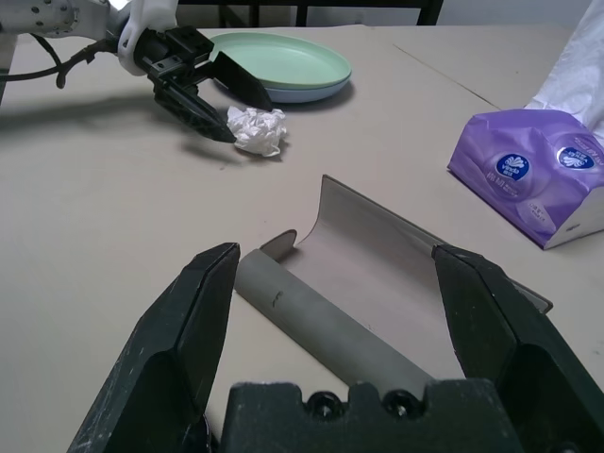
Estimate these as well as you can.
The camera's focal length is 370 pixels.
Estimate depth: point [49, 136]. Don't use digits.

Thirty-four centimetres

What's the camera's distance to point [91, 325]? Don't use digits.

Twenty-one centimetres

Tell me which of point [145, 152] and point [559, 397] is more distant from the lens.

Point [145, 152]

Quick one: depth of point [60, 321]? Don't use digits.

Twenty-one centimetres

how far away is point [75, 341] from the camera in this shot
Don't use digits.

Twenty centimetres

